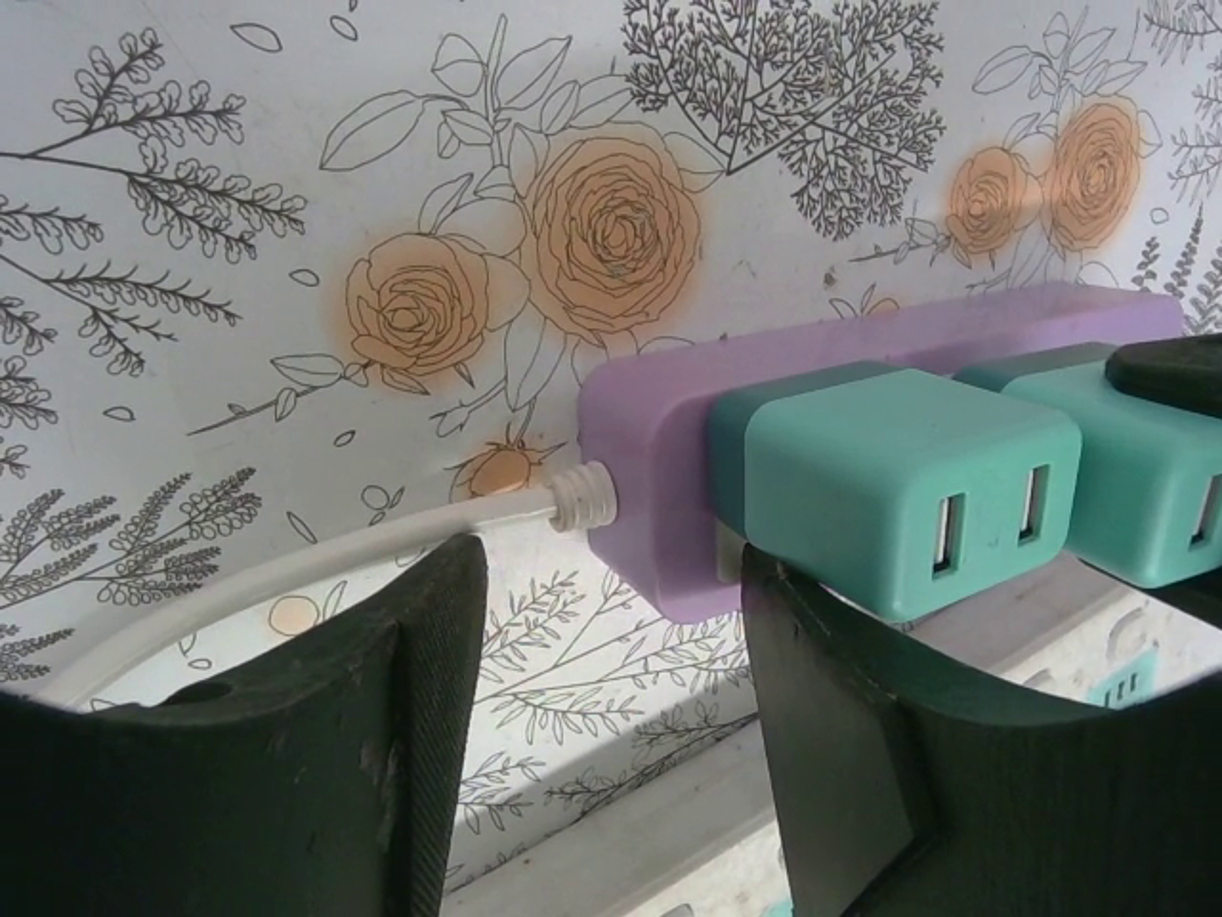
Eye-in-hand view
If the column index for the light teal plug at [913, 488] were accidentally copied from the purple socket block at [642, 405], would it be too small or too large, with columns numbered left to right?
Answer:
too small
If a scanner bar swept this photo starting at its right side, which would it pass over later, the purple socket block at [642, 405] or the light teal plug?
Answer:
the purple socket block
